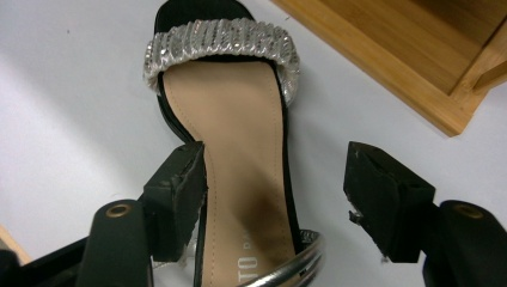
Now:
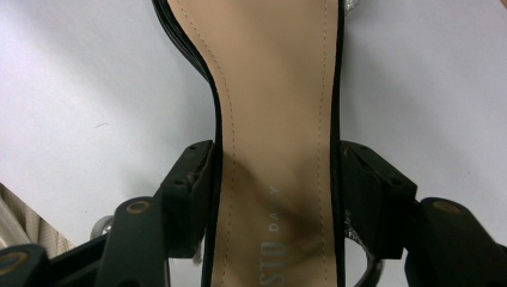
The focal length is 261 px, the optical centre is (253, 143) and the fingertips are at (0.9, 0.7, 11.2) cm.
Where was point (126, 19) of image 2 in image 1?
[141, 119]
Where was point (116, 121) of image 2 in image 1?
[128, 191]
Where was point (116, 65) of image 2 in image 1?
[132, 150]
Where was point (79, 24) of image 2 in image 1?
[108, 125]
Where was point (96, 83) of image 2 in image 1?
[115, 164]
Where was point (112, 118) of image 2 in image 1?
[125, 189]
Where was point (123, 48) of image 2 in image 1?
[138, 138]
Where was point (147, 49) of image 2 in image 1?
[154, 138]
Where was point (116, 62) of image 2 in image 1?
[132, 148]
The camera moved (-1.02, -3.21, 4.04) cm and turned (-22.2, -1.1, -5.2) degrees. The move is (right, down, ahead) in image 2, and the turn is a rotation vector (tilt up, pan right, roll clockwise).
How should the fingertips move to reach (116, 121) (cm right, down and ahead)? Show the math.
Same point in image 1: (128, 191)
Lens distortion: small
Without the rotation = (128, 191) rotated by (22.2, 1.1, 5.2) degrees = (133, 77)
Shift in y = 77 - 121 = -44 px
Pixels from centre = 77 - 143 = -66 px
Depth = (focal length * move down - pixels from centre * move ahead) / shift = (261 * (-3.21) - (-66) * 4.04) / (-44) = (-837.81 - (-266.64)) / (-44) = -571.17 / (-44) = 13.0 cm
Right of the camera = (x - centre x) * depth / focal length = (116 - 253) * 13.0 / 261 = -6.8 cm
Down from the camera = (y - centre y) * depth / focal length = (121 - 143) * 13.0 / 261 = -1.1 cm
From the fingertips = (right, down, depth) - fingertips = (-6.8, -1.1, 13.0) - (0.9, 0.7, 11.2) = (-7.7, -1.8, 1.8) cm
Is that point where the fingertips would close? no
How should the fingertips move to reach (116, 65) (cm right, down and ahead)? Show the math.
Same point in image 1: (132, 150)
Lens distortion: small
Without the rotation = (132, 150) rotated by (22.2, 1.1, 5.2) degrees = (134, 33)
Shift in y = 33 - 65 = -32 px
Pixels from centre = 33 - 143 = -110 px
Depth = (focal length * move down - pixels from centre * move ahead) / shift = (261 * (-3.21) - (-110) * 4.04) / (-32) = (-837.81 - (-444.4)) / (-32) = -393.41 / (-32) = 12.3 cm
Right of the camera = (x - centre x) * depth / focal length = (116 - 253) * 12.3 / 261 = -6.5 cm
Down from the camera = (y - centre y) * depth / focal length = (65 - 143) * 12.3 / 261 = -3.7 cm
From the fingertips = (right, down, depth) - fingertips = (-6.5, -3.7, 12.3) - (0.9, 0.7, 11.2) = (-7.4, -4.4, 1.1) cm
Is that point where the fingertips would close? no
